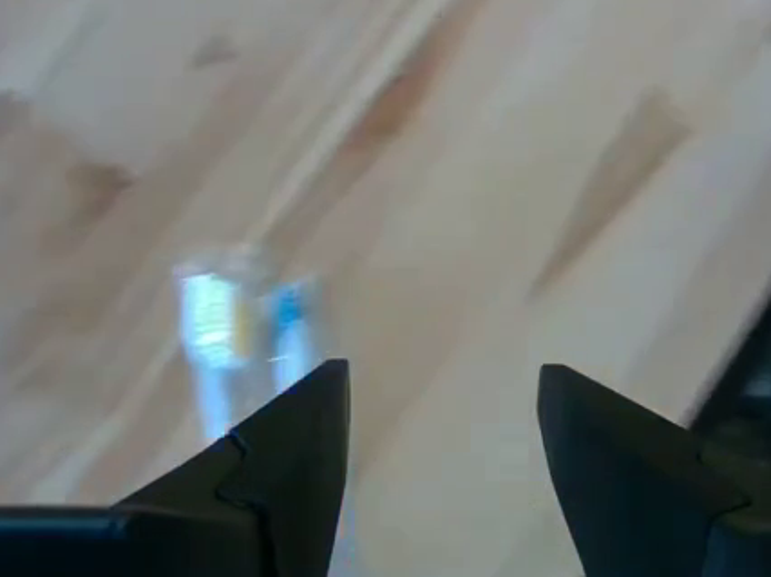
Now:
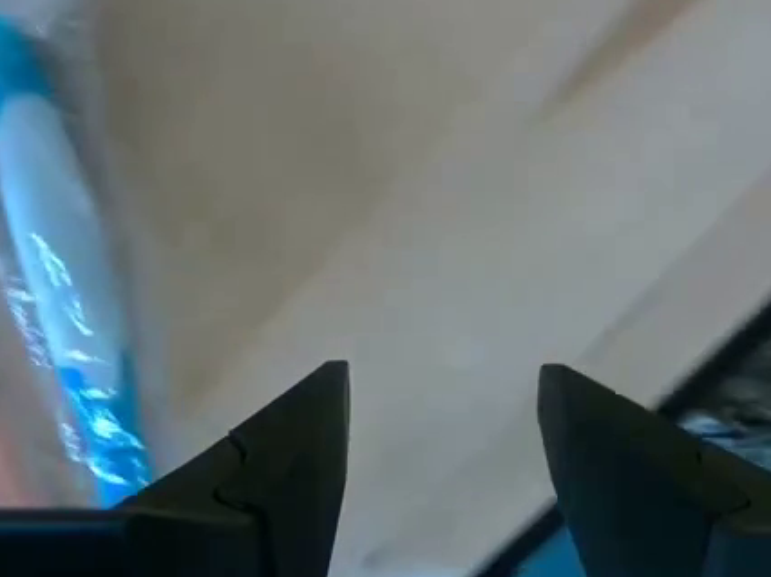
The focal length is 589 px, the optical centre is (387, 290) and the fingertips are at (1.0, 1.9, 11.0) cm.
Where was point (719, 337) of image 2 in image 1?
[687, 409]
